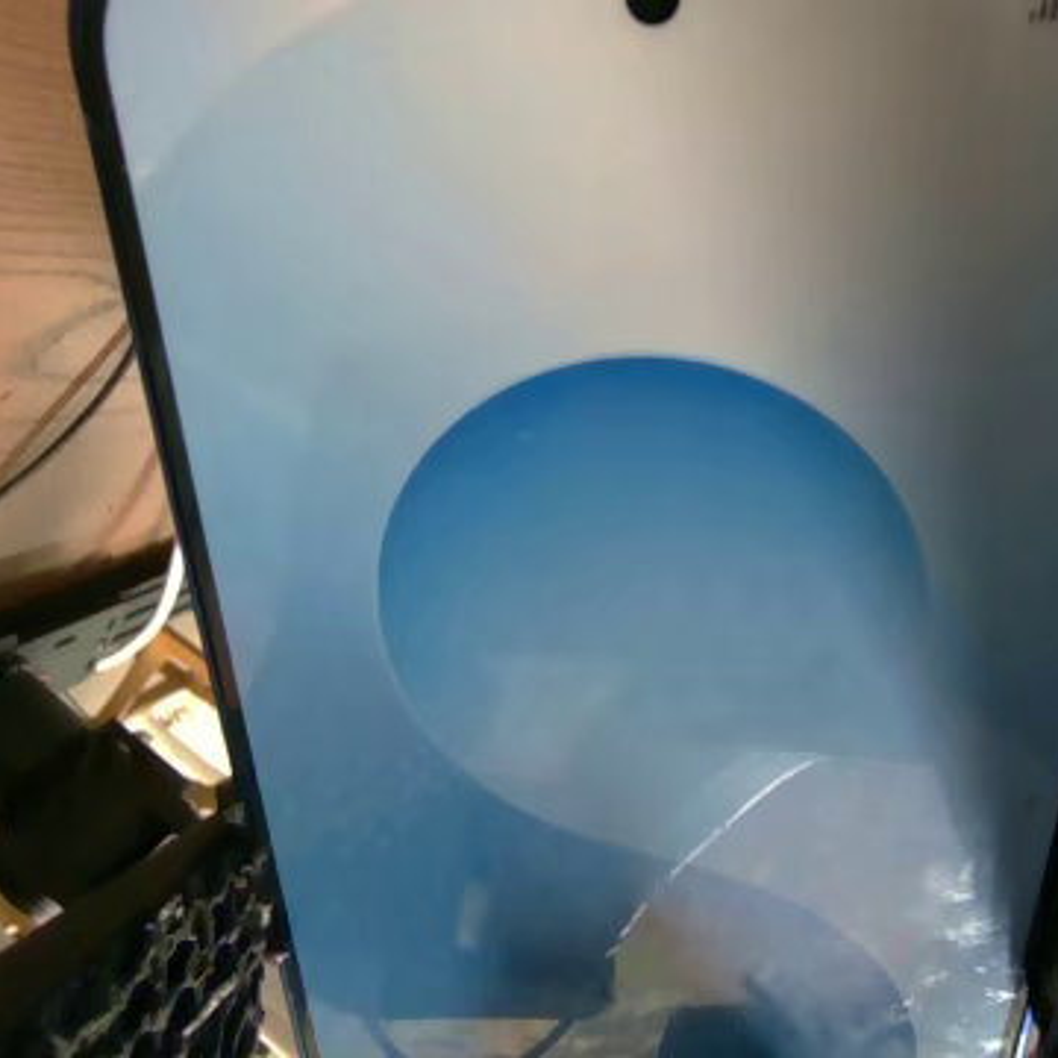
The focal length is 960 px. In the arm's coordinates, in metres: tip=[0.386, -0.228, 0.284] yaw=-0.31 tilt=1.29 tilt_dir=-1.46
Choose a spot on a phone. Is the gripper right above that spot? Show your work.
Phone: pixel (674, 307)
Spot straight below the gripper: (649, 867)
Error right in the image ≈ 0.041 m
Error up in the image ≈ 0.026 m
Image right, in the arm's axes = (cos(yaw), sin(yaw)) = (cos(-0.31), sin(-0.31)) = (0.952, -0.305)
Image up, in the arm's axes = (-sin(yaw), cos(yaw)) = (0.305, 0.952)
Move = error right * image right + error up * image up = 0.041 * (0.952, -0.305) + 0.026 * (0.305, 0.952) = (0.047, 0.012) m
New position = tip + move = (0.386, -0.228) + (0.047, 0.012) = (0.433, -0.216) m
Distance to move = sqrt(0.047^2 + 0.012^2) = 0.049 m
Lined up (within 0.02 m)? 0.049 >= 0.02, so no
